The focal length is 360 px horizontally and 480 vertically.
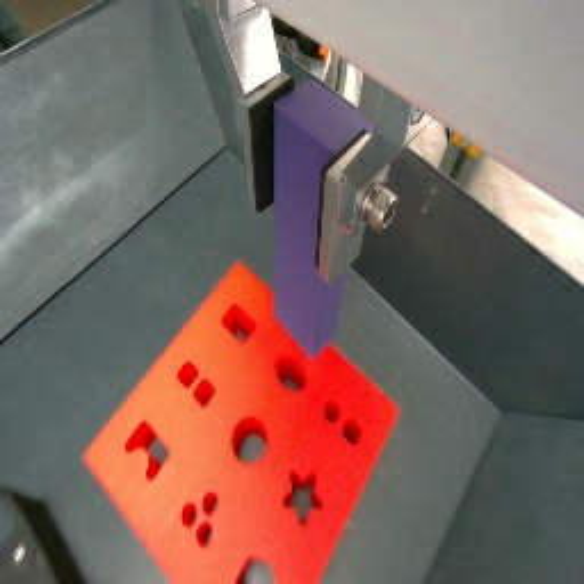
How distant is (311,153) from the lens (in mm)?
137

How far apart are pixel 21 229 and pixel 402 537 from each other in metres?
0.529

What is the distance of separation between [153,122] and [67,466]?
366 millimetres

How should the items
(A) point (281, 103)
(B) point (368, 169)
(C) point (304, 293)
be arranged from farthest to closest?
(C) point (304, 293)
(A) point (281, 103)
(B) point (368, 169)

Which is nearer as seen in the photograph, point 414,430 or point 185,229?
point 414,430

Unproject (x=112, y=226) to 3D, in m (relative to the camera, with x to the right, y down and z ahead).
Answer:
(-0.245, -0.069, 0.503)

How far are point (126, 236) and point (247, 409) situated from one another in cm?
28.7

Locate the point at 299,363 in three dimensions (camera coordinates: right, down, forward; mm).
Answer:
(16, 60, 394)

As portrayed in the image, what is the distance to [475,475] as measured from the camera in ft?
1.303

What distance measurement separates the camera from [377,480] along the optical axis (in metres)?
0.394

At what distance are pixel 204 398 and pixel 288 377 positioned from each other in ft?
0.326

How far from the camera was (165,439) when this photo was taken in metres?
0.357

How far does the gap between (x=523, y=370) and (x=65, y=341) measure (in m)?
0.544

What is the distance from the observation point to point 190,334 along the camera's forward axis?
0.404 metres

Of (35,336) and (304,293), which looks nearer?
(304,293)

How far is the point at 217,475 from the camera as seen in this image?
0.345 meters

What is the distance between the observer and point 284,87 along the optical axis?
5.60 inches

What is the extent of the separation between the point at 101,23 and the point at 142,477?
45.6cm

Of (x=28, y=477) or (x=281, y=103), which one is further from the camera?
(x=28, y=477)

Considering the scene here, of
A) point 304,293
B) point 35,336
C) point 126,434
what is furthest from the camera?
point 35,336

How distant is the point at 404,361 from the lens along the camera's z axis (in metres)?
0.451

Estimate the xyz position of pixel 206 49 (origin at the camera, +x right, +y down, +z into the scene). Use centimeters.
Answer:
(-12.0, -27.8, 53.9)

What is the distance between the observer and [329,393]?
381mm
